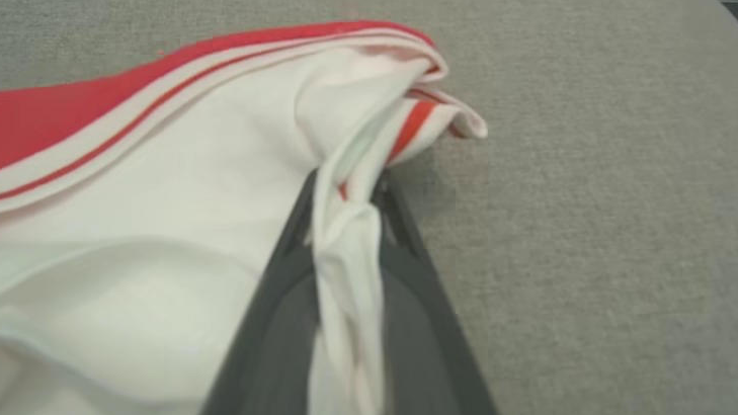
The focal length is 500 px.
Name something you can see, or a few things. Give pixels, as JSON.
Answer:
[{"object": "fabric", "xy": [116, 281]}]

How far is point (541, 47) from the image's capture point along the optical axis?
0.197 meters

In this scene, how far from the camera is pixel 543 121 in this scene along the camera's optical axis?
17.5 centimetres

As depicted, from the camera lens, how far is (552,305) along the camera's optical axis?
14.1 cm

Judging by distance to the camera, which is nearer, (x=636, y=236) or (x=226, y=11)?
(x=636, y=236)

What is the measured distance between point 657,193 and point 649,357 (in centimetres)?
5.6

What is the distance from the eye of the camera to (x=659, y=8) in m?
0.221

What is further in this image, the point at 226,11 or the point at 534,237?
the point at 226,11

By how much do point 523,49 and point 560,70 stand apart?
0.017 meters

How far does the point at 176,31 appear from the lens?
18.3 centimetres

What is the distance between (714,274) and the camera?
0.148 m

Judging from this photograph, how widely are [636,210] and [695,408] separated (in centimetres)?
5.8

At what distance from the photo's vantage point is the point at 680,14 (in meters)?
0.220

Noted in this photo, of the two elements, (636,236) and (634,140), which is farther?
(634,140)

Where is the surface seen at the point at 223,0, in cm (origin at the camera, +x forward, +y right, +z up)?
(19.5, -6.1, 8.6)

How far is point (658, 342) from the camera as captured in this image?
0.137 metres

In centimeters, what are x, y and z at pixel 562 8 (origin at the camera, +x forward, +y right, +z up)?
(21.3, 8.6, 8.9)
